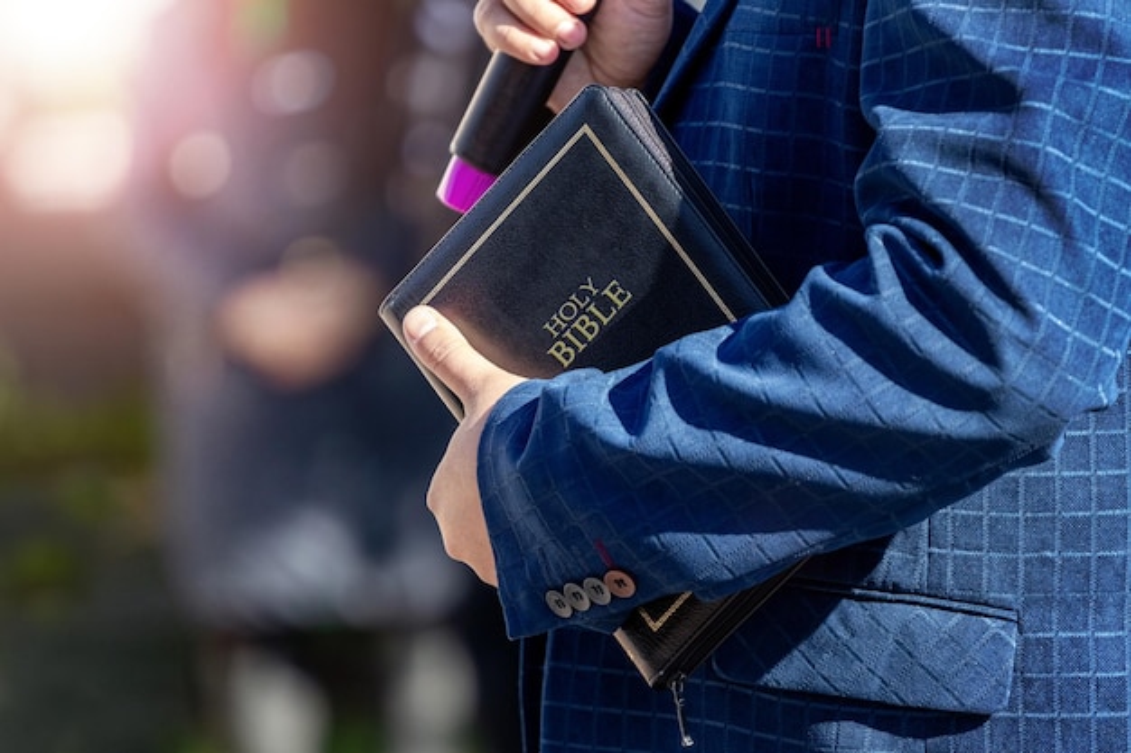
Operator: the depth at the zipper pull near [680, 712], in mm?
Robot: The depth of the zipper pull near [680, 712] is 1179 mm.
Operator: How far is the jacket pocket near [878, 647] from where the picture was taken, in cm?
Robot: From the viewpoint of this photo, the jacket pocket near [878, 647] is 115.3 cm away.
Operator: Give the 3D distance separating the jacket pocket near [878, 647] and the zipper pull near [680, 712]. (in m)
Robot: The distance from the jacket pocket near [878, 647] to the zipper pull near [680, 712] is 0.102 m.
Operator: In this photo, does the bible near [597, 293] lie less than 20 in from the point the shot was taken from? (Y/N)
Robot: N
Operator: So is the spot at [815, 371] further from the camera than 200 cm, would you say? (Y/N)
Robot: N
